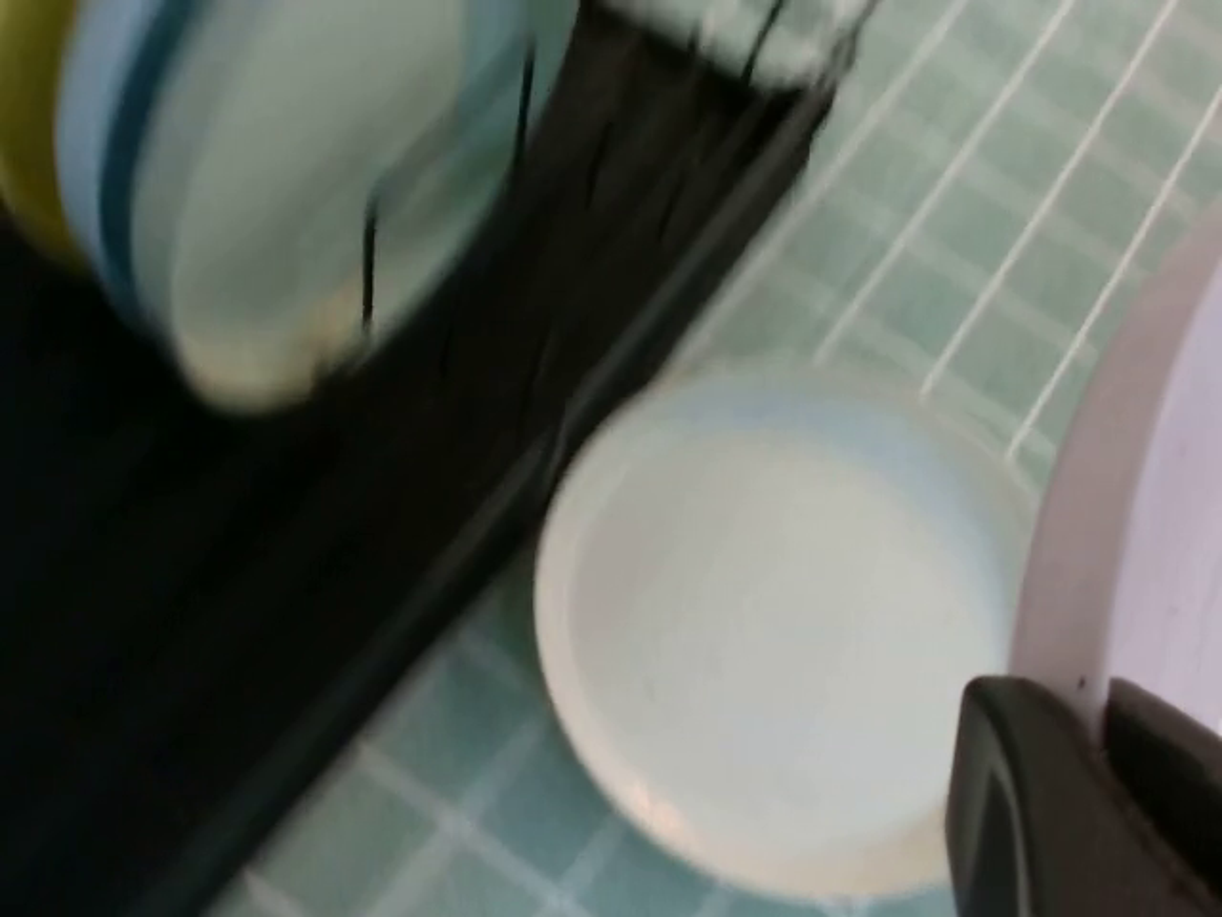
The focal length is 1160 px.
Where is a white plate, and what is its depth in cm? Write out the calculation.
Location: (762, 612)
Edges: (699, 869), (836, 378)
Size in pixels = sqrt((836 - 699)^2 + (869 - 378)^2) = 510 px
Actual size: about 18.4 cm
Depth = focal length * actual size / size in pixels = 1160 * 18.4 / 510 = 41.9 cm
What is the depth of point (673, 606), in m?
0.402
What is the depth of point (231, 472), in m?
0.395
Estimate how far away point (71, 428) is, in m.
0.393
